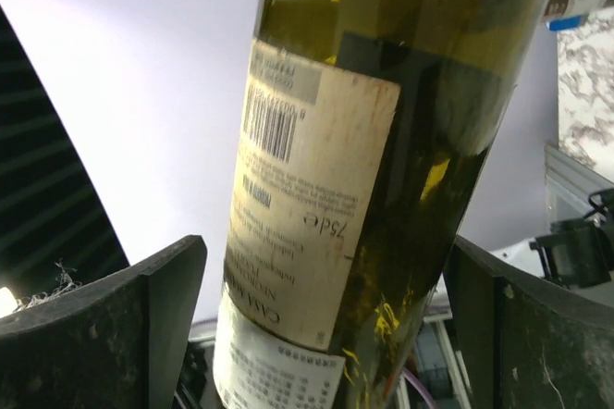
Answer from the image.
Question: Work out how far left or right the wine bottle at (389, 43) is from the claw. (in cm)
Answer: right 1.5 cm

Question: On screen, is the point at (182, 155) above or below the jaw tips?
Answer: above

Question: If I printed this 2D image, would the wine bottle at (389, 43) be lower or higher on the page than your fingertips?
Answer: higher

